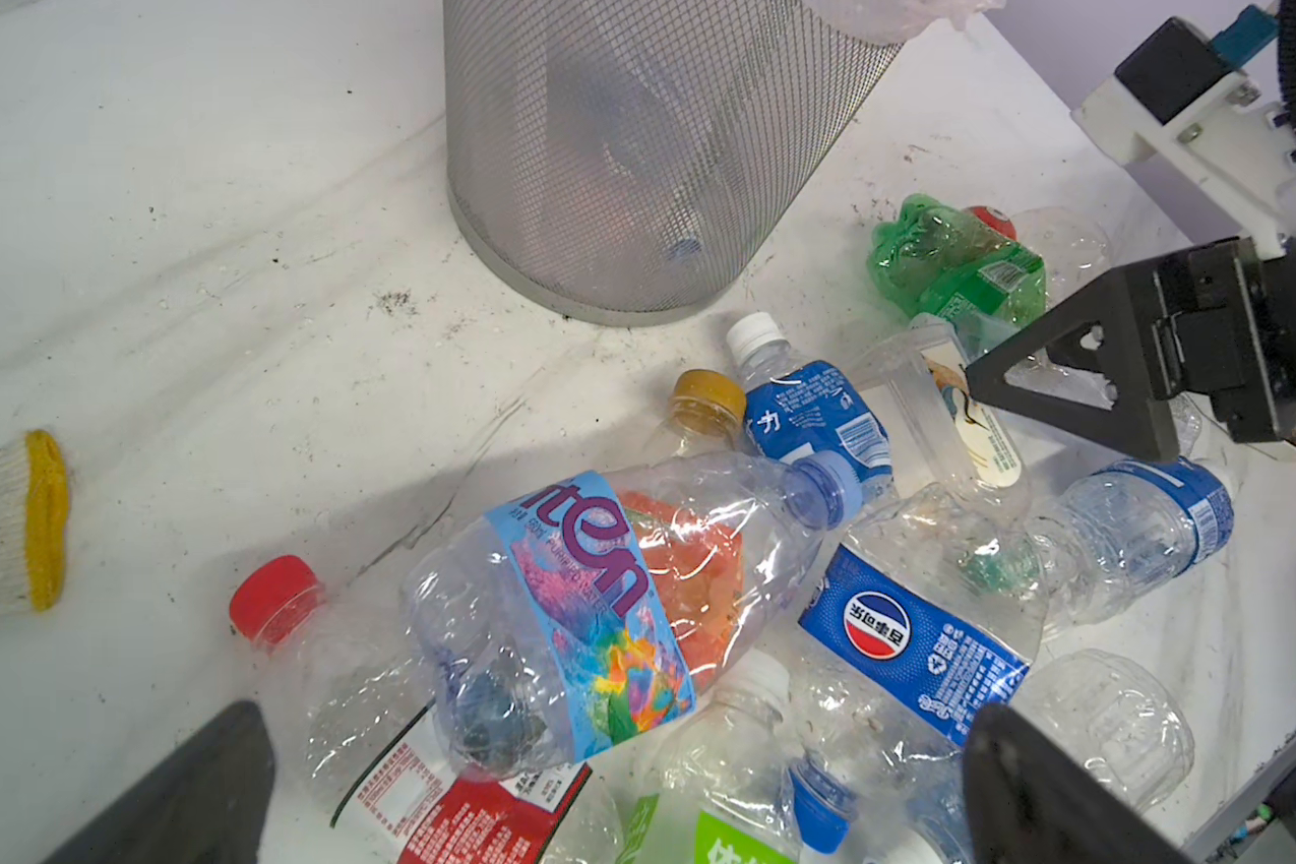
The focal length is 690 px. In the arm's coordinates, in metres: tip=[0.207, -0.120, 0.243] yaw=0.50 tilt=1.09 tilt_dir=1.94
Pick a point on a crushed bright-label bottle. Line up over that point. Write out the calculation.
Crushed bright-label bottle: pixel (583, 621)
Spot straight below the gripper: (495, 822)
Offset right in the picture ~ 0.023 m
Offset up in the picture ~ 0.054 m
Picture right, in the arm's axes = (cos(yaw), sin(yaw)) = (cos(0.50), sin(0.50)) = (0.878, 0.479)
Picture up, in the arm's axes = (-sin(yaw), cos(yaw)) = (-0.479, 0.878)
Move = offset right * picture right + offset up * picture up = 0.023 * (0.878, 0.479) + 0.054 * (-0.479, 0.878) = (-0.006, 0.058) m
New position = tip + move = (0.207, -0.120) + (-0.006, 0.058) = (0.201, -0.062) m
Length of the move = sqrt((-0.006)**2 + 0.058**2) = 0.058 m
Already lined up (within 0.02 m)? 0.058 >= 0.02, so no
